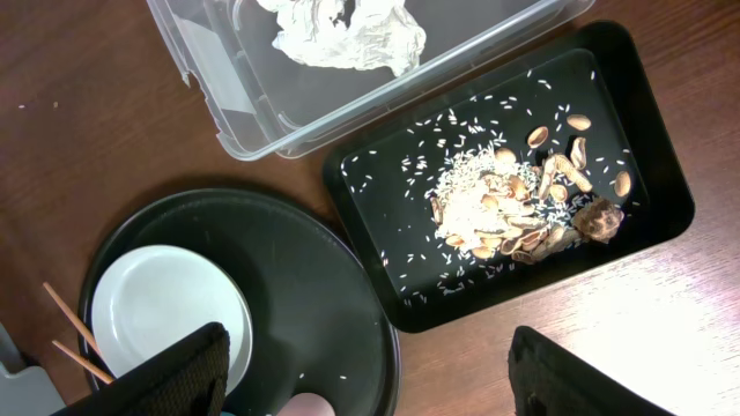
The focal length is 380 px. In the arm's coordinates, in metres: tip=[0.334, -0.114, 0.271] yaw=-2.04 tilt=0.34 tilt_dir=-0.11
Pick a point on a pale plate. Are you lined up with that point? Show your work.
Pale plate: pixel (165, 292)
Going straight down, the gripper lands at: (403, 213)
Gap right in the picture ~ -0.262 m
Gap up in the picture ~ -0.094 m
Picture right, in the arm's axes = (cos(yaw), sin(yaw)) = (cos(-2.04), sin(-2.04)) = (-0.452, -0.892)
Picture up, in the arm's axes = (-sin(yaw), cos(yaw)) = (0.892, -0.452)
Move = gap right * picture right + gap up * picture up = -0.262 * (-0.452, -0.892) + (-0.094) * (0.892, -0.452) = (0.035, 0.276) m
Target = tip + move = (0.334, -0.114) + (0.035, 0.276) = (0.369, 0.162) m
Distance to move = sqrt(0.035**2 + 0.276**2) = 0.278 m
Lined up (within 0.02 m)? 0.278 >= 0.02, so no
